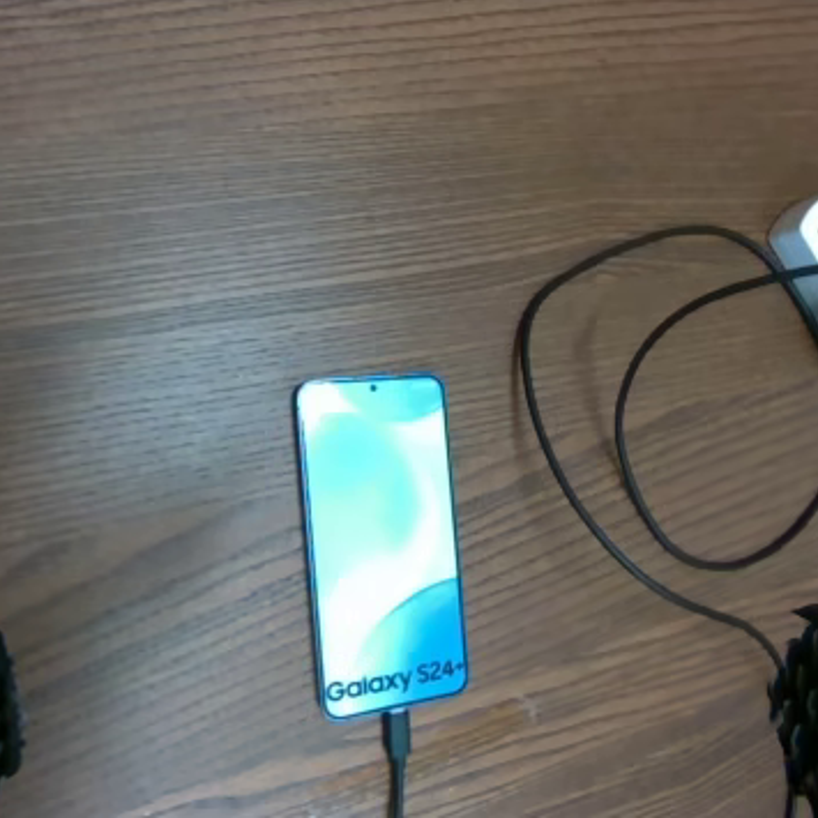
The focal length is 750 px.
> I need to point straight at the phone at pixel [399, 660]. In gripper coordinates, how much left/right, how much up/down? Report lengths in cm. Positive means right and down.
[1.1, 19.5]
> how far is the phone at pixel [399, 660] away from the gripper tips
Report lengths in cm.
27.7
